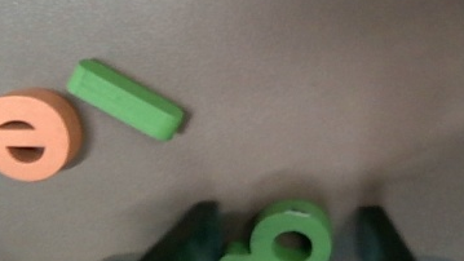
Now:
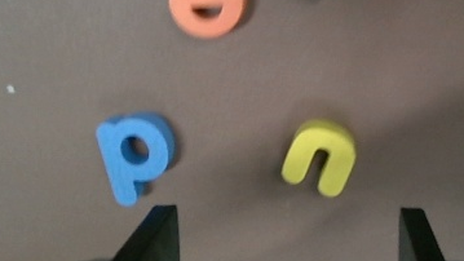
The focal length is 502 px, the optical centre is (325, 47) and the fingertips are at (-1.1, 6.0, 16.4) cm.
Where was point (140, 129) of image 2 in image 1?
out of view
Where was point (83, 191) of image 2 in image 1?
out of view
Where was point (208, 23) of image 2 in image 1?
[29, 165]
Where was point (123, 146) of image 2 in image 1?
out of view
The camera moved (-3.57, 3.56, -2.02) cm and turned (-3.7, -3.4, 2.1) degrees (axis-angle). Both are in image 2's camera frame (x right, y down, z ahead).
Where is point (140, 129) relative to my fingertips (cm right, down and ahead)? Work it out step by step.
Match in image 1: out of view, so can't triangulate
Estimated depth ~ 17.8 cm
Right of the camera = (x - centre x) * depth / focal length = (140 - 325) * 17.8 / 502 = -6.6 cm
Down from the camera = (y - centre y) * depth / focal length = (129 - 47) * 17.8 / 502 = 2.9 cm
From the fingertips = (right, down, depth) - fingertips = (-6.6, 2.9, 17.8) - (-1.1, 6.0, 16.4) = (-5.5, -3.1, 1.4) cm
Between the fingers? no
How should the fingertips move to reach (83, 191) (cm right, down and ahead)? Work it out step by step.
Match in image 1: out of view, so can't triangulate
Estimated depth ~ 19.4 cm
Right of the camera = (x - centre x) * depth / focal length = (83 - 325) * 19.4 / 502 = -9.4 cm
Down from the camera = (y - centre y) * depth / focal length = (191 - 47) * 19.4 / 502 = 5.6 cm
From the fingertips = (right, down, depth) - fingertips = (-9.4, 5.6, 19.4) - (-1.1, 6.0, 16.4) = (-8.3, -0.4, 3.0) cm
Between the fingers? no
